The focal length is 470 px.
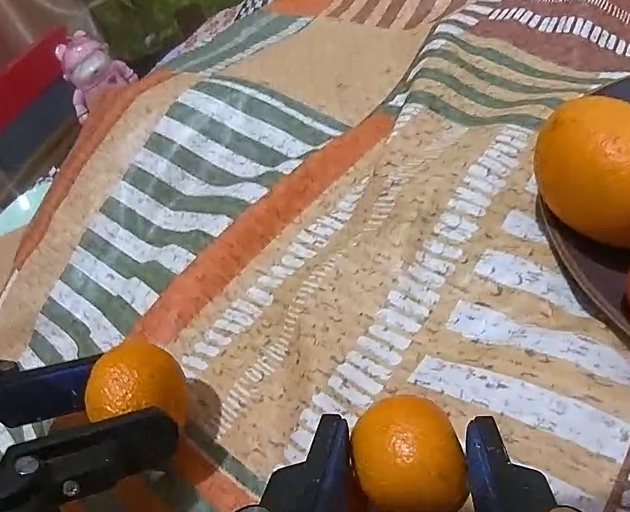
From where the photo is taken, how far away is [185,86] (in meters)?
0.296

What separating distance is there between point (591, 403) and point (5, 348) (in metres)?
0.324

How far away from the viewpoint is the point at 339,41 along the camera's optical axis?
329mm

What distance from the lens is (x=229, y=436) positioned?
0.503 ft

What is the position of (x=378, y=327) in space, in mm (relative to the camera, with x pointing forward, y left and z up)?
(163, -22, -25)

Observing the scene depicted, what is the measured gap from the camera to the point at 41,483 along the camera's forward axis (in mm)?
91

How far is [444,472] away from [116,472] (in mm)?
86

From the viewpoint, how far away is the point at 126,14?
4.056 feet

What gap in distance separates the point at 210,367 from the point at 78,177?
18.9 cm

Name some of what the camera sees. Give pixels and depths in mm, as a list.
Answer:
- small orange (410, 457): 104 mm

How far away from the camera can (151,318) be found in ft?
0.646

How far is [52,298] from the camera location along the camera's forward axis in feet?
0.857

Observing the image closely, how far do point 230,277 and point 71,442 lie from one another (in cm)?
11.1

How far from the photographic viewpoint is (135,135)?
0.287 meters

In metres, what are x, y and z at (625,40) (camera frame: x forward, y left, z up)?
(0.243, -0.199, 0.157)

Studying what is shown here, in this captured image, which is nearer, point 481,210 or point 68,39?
point 481,210

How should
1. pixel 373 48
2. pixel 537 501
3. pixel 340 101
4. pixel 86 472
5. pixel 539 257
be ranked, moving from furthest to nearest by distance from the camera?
1. pixel 373 48
2. pixel 340 101
3. pixel 539 257
4. pixel 86 472
5. pixel 537 501
